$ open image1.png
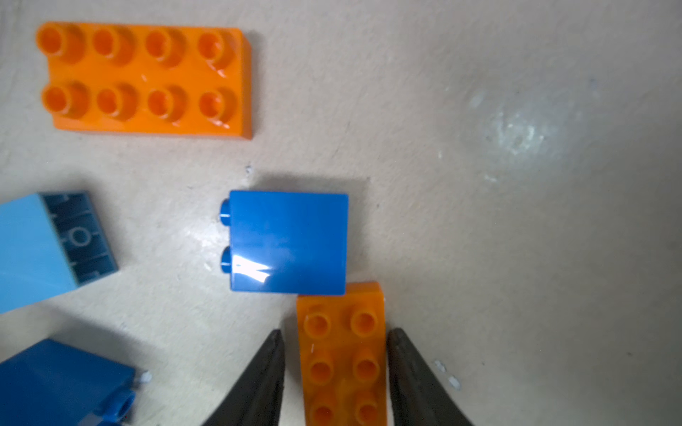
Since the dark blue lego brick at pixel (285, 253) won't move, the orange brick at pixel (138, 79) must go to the right in the image to meet it.
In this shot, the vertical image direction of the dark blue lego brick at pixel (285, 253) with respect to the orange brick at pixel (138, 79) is down.
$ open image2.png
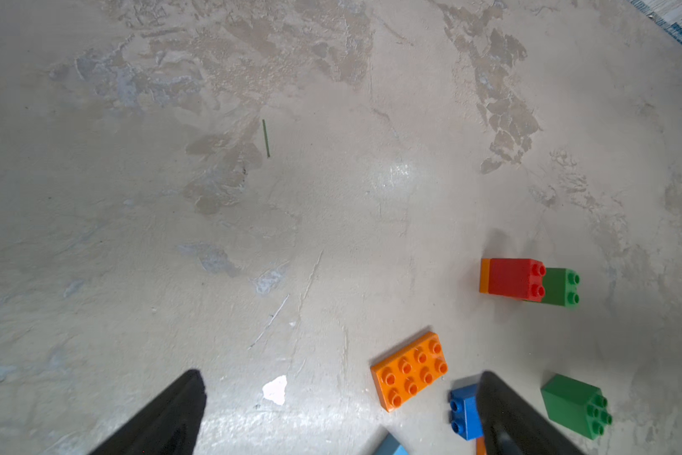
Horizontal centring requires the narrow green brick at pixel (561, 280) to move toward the left.
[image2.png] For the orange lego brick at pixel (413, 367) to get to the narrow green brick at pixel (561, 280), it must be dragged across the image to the right.
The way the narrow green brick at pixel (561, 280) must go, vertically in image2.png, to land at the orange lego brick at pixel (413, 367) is down.
